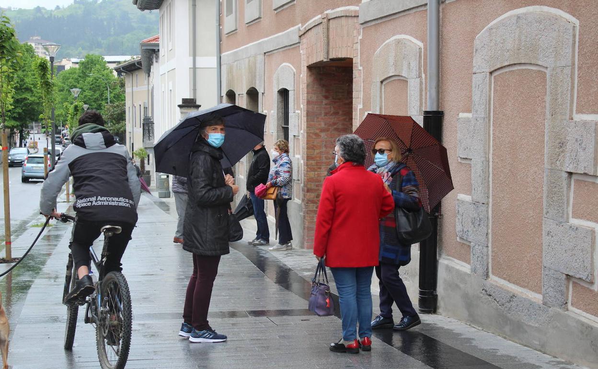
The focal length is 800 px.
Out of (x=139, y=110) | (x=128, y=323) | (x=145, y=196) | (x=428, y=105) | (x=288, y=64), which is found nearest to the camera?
(x=128, y=323)

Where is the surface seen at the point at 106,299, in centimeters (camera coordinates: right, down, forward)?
(-141, 85, 590)

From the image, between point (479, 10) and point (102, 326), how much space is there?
4.42 m

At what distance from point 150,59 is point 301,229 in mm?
32183

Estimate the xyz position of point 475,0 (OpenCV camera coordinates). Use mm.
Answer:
(1668, -1736, 7598)

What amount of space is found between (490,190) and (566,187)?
132 cm

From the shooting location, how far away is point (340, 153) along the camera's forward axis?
243 inches

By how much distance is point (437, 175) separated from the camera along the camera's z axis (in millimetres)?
7094

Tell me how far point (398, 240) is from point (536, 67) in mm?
1833

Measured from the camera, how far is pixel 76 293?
614 cm

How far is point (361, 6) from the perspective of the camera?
35.2ft

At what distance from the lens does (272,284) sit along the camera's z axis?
10.3 meters

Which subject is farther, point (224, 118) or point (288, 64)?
point (288, 64)

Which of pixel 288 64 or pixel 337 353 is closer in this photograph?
pixel 337 353

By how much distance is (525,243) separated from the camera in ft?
22.2

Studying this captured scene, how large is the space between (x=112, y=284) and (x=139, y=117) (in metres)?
52.3

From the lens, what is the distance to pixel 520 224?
6.83 m

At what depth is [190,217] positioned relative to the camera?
646 cm

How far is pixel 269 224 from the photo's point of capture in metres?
16.6

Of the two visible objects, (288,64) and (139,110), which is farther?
(139,110)

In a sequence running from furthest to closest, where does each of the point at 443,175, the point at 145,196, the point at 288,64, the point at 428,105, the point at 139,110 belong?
the point at 139,110
the point at 145,196
the point at 288,64
the point at 428,105
the point at 443,175

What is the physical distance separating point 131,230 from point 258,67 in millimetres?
11459

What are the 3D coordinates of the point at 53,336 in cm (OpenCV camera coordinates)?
(-216, 133, 708)
